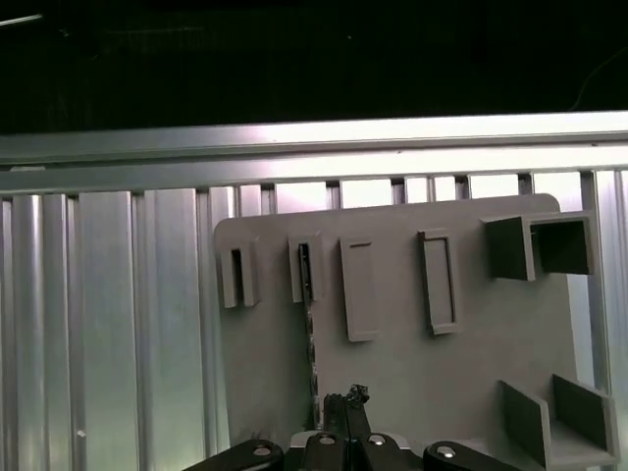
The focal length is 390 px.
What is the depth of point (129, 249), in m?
0.232
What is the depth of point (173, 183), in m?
0.233
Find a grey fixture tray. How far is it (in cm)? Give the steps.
Pixel: (442, 303)
Edges: (224, 357), (570, 330)
Size in the image = sqrt((570 - 224)**2 + (357 - 330)**2) = 347 px
Physical size ~ 20.6 cm
Depth = focal length * physical size / size in the image = 390 * 20.6 / 347 = 23.2 cm
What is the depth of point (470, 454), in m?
0.106
